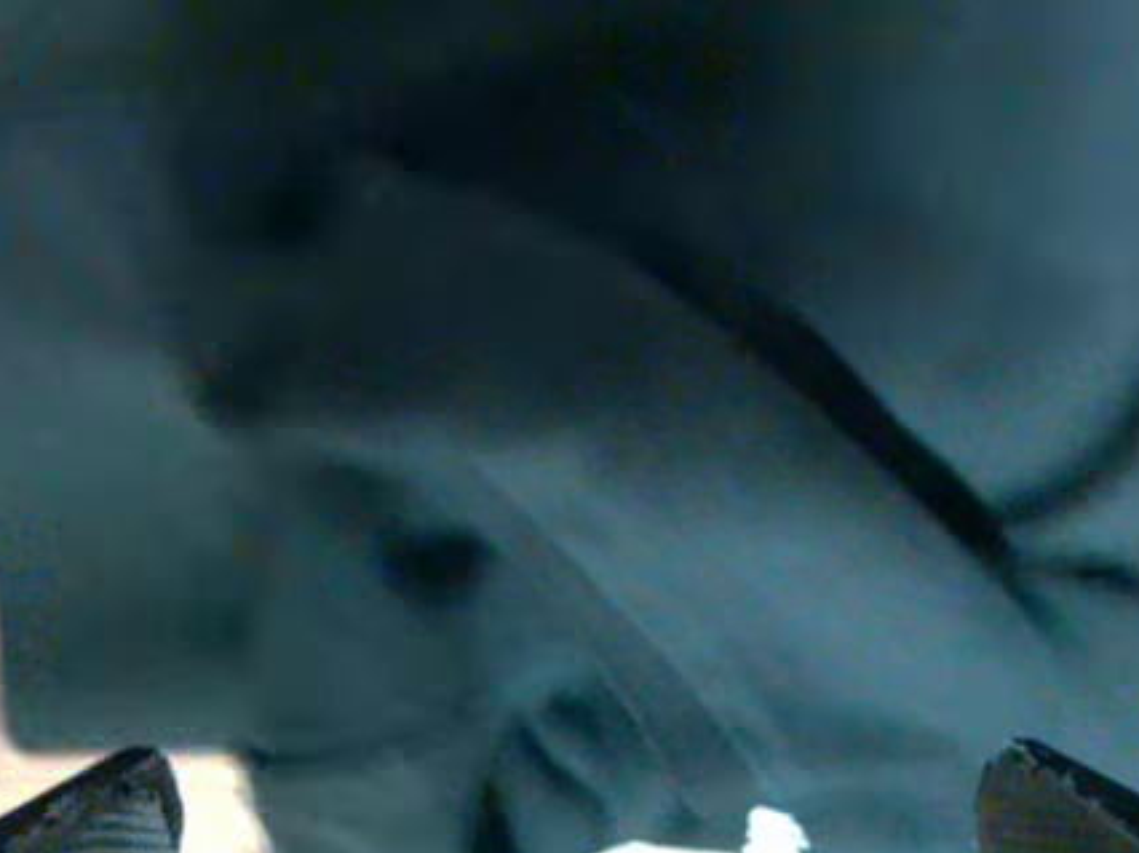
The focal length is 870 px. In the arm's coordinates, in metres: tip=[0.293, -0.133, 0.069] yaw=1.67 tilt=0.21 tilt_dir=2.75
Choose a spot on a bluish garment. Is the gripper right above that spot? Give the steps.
Bluish garment: pixel (661, 413)
Going straight down, the gripper lands at: (536, 549)
Offset right in the image ≈ 0.023 m
Offset up in the image ≈ 0.028 m
Image right, in the arm's axes = (cos(yaw), sin(yaw)) = (cos(1.67), sin(1.67)) = (-0.099, 0.995)
Image up, in the arm's axes = (-sin(yaw), cos(yaw)) = (-0.995, -0.099)
Move = offset right * image right + offset up * image up = 0.023 * (-0.099, 0.995) + 0.028 * (-0.995, -0.099) = (-0.030, 0.020) m
Goal = tip + move = (0.293, -0.133) + (-0.030, 0.020) = (0.263, -0.113) m
Length of the move = sqrt((-0.030)^2 + 0.020^2) = 0.036 m
Lined up (within 0.02 m)? 0.036 >= 0.02, so no
